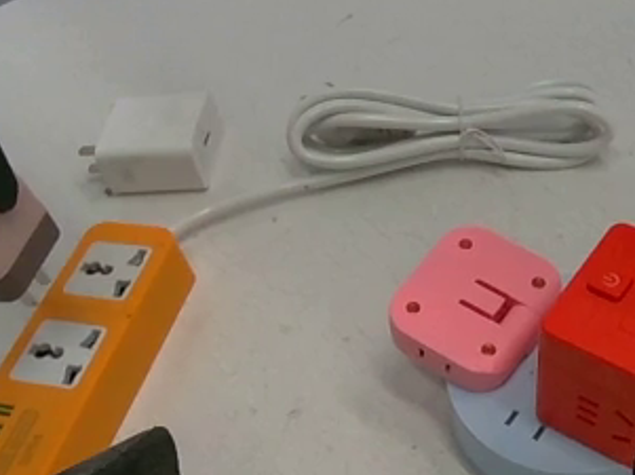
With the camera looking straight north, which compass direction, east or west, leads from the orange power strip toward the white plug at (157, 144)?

East.

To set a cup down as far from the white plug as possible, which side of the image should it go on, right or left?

Right.

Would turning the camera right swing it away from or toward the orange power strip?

Away from.

